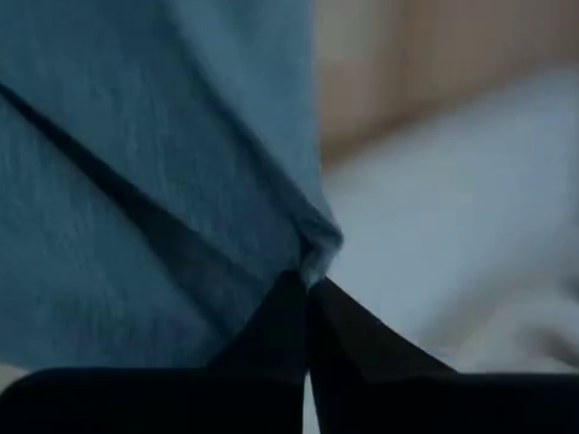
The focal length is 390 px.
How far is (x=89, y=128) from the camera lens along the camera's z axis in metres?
0.123

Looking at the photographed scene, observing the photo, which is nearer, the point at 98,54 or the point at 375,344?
the point at 375,344

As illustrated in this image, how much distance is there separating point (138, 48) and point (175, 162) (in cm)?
3.8

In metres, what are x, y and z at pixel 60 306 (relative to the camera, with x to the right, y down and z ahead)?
(-0.075, 0.029, 0.123)

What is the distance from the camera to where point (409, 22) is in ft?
0.746

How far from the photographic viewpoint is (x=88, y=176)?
0.126 m

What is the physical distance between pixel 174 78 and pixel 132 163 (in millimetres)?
32

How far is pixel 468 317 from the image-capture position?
0.286 metres

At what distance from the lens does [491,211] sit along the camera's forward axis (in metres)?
0.261

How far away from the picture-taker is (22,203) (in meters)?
0.118

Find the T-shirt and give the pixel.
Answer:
(315, 246)

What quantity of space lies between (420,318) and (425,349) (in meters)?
0.029

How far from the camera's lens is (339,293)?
3.55 inches

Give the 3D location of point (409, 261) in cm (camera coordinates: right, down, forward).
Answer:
(7.0, 2.6, 23.6)

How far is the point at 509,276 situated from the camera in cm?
29.6

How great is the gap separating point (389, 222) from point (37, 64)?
0.567 feet

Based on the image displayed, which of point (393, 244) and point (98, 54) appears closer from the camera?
point (98, 54)
